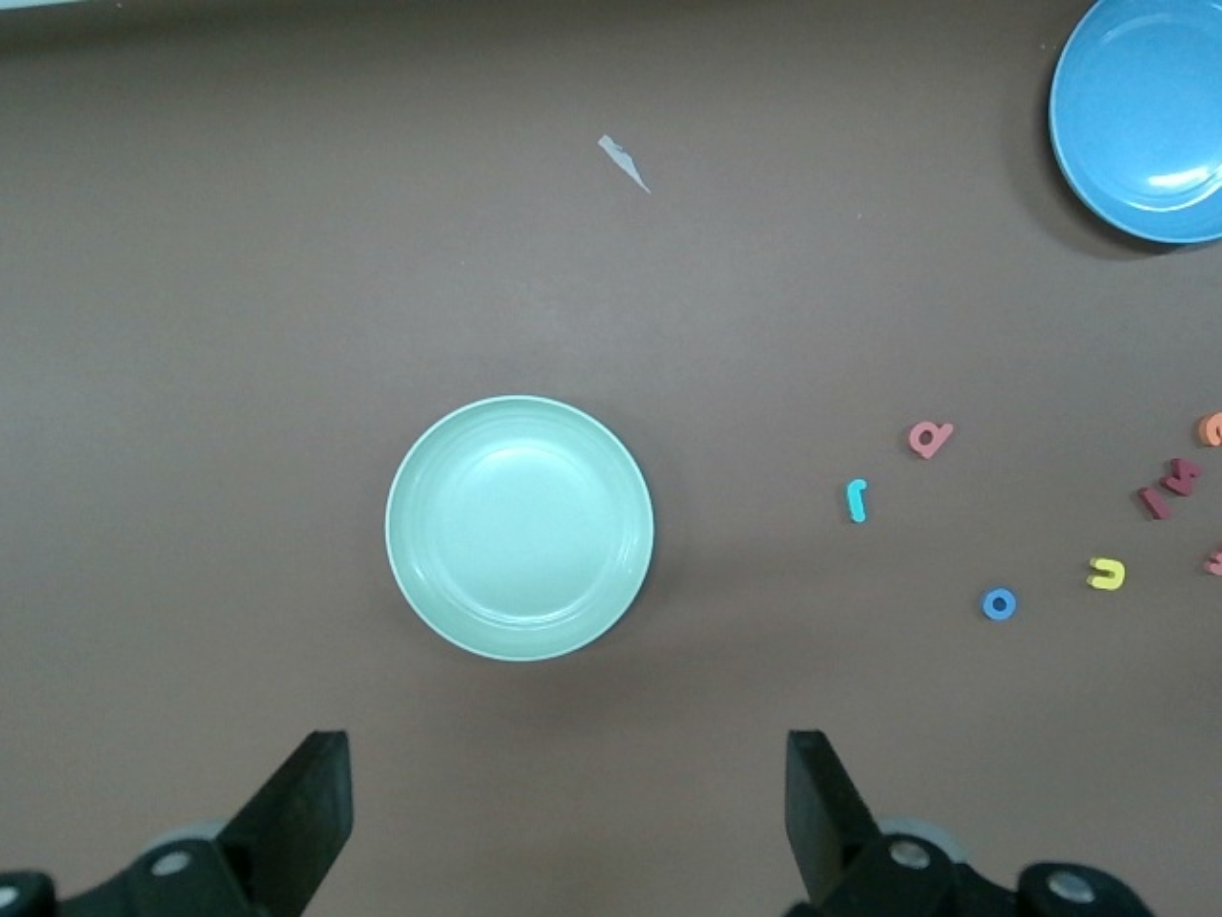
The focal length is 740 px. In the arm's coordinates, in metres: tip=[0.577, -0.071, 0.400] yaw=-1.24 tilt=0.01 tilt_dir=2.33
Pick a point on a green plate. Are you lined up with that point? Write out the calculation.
Green plate: pixel (518, 530)
Spot straight below the gripper: (606, 501)
Gap right in the image ~ -0.068 m
Gap up in the image ~ -0.021 m
Image right, in the arm's axes = (cos(yaw), sin(yaw)) = (cos(-1.24), sin(-1.24)) = (0.325, -0.946)
Image up, in the arm's axes = (-sin(yaw), cos(yaw)) = (0.946, 0.325)
Move = gap right * image right + gap up * image up = -0.068 * (0.325, -0.946) + (-0.021) * (0.946, 0.325) = (-0.042, 0.058) m
Goal = tip + move = (0.577, -0.071) + (-0.042, 0.058) = (0.535, -0.013) m
Length of the move = sqrt((-0.042)**2 + 0.058**2) = 0.072 m
Lined up (within 0.02 m)? 0.072 >= 0.02, so no
